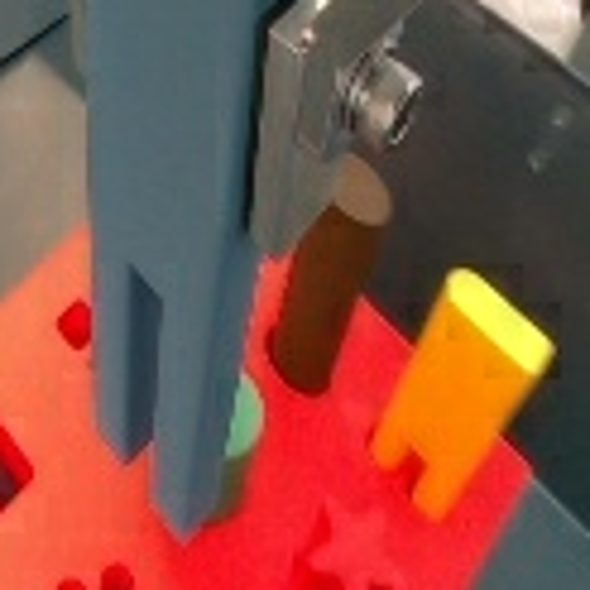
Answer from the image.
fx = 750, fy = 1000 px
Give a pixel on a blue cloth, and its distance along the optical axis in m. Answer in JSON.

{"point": null, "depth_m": null}

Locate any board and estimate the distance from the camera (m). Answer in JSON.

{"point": [50, 515], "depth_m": 0.32}

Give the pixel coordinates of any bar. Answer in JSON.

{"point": [160, 131]}

